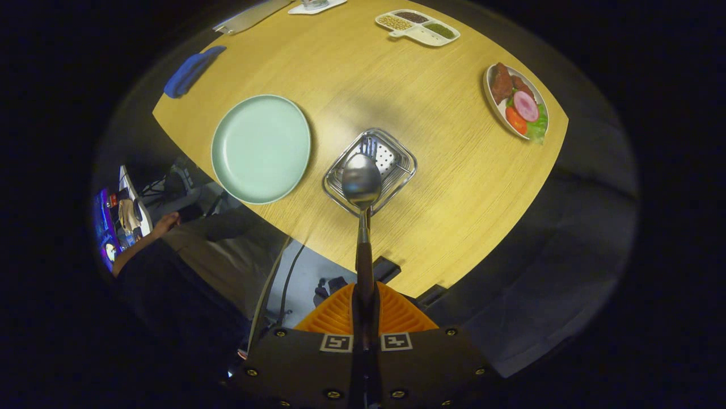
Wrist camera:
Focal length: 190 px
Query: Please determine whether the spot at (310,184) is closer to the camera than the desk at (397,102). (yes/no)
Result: No.
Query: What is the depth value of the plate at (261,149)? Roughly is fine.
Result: 277 mm.
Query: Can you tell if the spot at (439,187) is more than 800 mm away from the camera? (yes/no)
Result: No.
